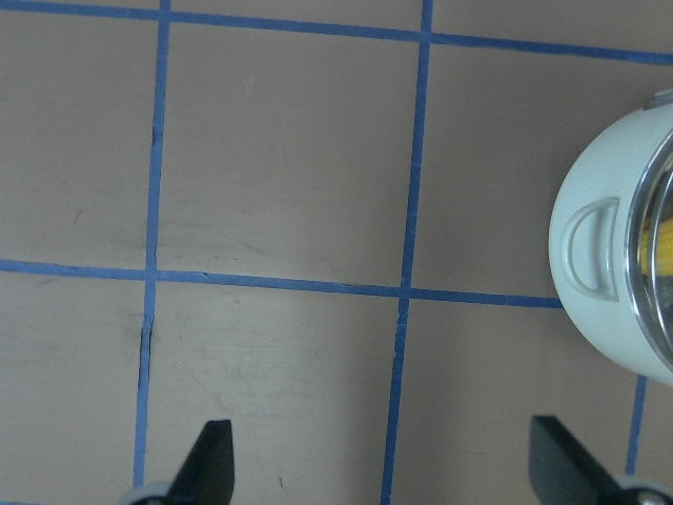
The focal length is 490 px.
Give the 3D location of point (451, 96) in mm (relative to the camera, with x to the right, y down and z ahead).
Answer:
(102, -143, 449)

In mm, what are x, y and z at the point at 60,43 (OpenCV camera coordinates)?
(-254, -188, 437)

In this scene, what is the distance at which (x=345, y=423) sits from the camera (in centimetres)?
46.6

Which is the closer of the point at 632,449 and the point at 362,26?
the point at 362,26

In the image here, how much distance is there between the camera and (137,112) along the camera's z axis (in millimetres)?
443

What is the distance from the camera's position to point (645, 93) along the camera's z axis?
1.488 ft

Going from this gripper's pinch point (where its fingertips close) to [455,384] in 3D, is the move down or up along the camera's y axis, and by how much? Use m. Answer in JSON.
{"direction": "down", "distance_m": 0.069}

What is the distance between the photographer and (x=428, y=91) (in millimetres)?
449

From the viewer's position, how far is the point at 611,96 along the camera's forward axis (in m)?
0.453

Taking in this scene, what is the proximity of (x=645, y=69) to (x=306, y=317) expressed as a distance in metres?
0.392

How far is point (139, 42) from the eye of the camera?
0.439 m

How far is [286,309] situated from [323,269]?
0.051 meters

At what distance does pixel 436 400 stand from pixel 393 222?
0.176m

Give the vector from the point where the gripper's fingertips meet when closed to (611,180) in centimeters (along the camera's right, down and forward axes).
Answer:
(18.6, -11.0, 19.4)

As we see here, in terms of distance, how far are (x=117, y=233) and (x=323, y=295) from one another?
19.9 cm

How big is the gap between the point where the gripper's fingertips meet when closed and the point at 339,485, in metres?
0.353

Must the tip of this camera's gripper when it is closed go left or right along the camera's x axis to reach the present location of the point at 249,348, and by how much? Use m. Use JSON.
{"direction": "left", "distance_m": 0.098}

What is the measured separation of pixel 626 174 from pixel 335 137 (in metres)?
0.237

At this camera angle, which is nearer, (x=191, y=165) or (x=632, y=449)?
(x=191, y=165)

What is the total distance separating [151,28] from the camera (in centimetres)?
43.9

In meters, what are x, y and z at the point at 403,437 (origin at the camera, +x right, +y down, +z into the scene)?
(0.060, 0.179, 0.468)

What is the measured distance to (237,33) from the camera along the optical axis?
441mm

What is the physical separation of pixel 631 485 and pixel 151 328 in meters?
0.492

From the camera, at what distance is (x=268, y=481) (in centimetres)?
46.8

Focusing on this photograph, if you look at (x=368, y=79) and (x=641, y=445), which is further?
(x=641, y=445)
